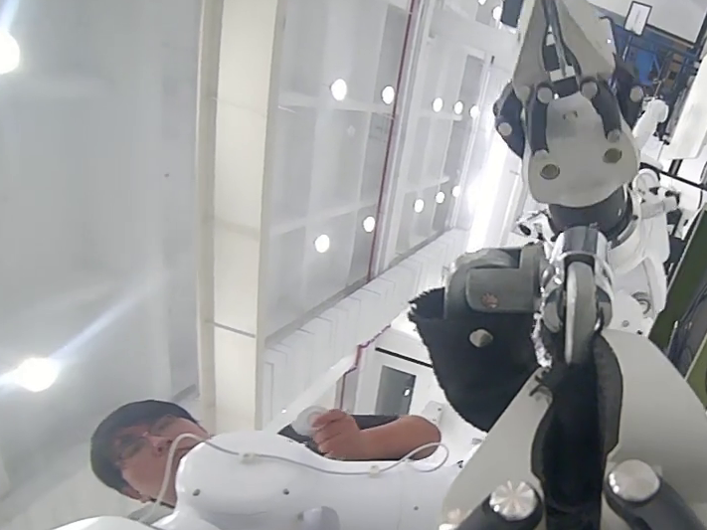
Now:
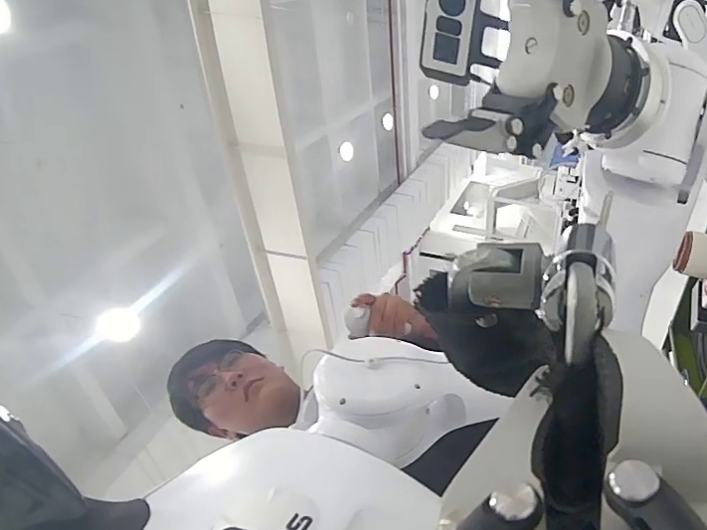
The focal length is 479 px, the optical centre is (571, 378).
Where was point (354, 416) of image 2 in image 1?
[211, 513]
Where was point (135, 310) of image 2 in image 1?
[56, 361]
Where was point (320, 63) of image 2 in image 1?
[314, 163]
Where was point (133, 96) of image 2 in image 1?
[119, 158]
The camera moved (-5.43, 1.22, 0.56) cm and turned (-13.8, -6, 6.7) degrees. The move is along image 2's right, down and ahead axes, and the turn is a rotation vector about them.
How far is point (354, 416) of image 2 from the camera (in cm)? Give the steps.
In image 1: (211, 513)
Lens distortion: too large to triangulate
Depth by eye ≈ 45.3 cm
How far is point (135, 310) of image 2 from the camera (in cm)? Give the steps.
In image 1: (56, 361)
Lens distortion: too large to triangulate
Depth by eye ≈ 374.3 cm
